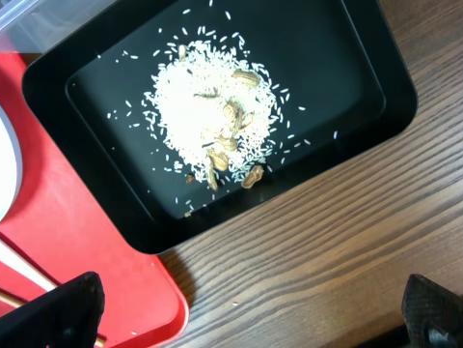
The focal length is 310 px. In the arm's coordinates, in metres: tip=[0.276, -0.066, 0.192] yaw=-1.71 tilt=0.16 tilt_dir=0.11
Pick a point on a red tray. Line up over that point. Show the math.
Red tray: pixel (57, 227)
Where the gripper would land: (262, 151)
Error right in the image ≈ -0.215 m
Error up in the image ≈ -0.086 m
Image right, in the arm's axes = (cos(yaw), sin(yaw)) = (cos(-1.71), sin(-1.71)) = (-0.139, -0.990)
Image up, in the arm's axes = (-sin(yaw), cos(yaw)) = (0.990, -0.139)
Move = error right * image right + error up * image up = -0.215 * (-0.139, -0.990) + (-0.086) * (0.990, -0.139) = (-0.055, 0.225) m
New position = tip + move = (0.276, -0.066) + (-0.055, 0.225) = (0.221, 0.159) m
Distance to move = sqrt((-0.055)^2 + 0.225^2) = 0.232 m
Lined up to begin with (within 0.02 m)? 0.232 >= 0.02, so no
